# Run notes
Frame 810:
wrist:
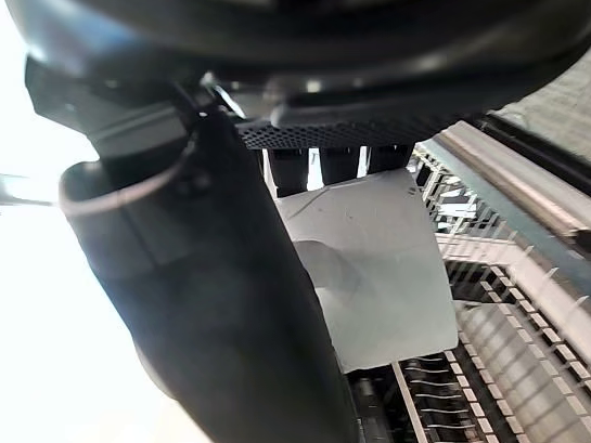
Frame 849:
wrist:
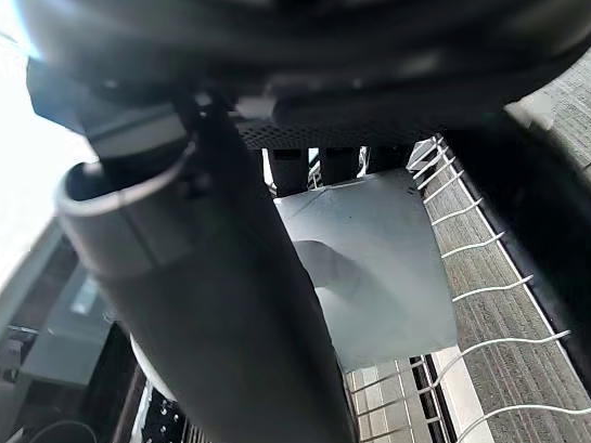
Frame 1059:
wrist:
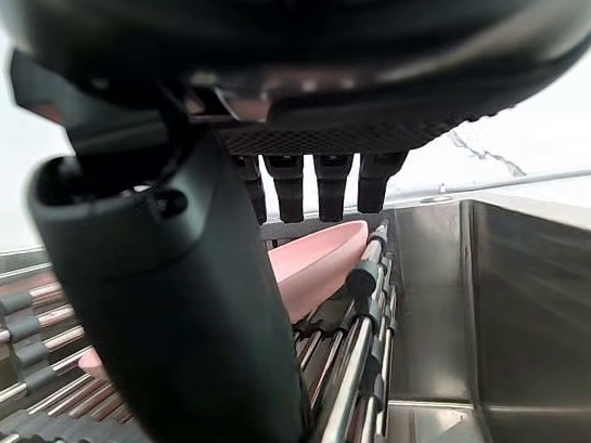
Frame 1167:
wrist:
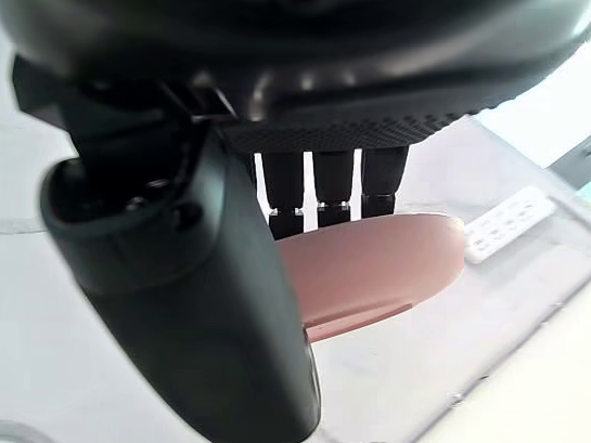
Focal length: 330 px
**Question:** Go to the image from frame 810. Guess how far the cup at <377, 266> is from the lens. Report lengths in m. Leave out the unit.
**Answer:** 0.108

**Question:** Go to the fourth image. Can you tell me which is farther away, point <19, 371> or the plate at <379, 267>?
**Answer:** point <19, 371>

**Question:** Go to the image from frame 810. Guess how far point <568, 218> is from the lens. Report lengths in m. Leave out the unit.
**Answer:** 0.186

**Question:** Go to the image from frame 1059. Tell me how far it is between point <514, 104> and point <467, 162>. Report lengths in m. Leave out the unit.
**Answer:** 0.369

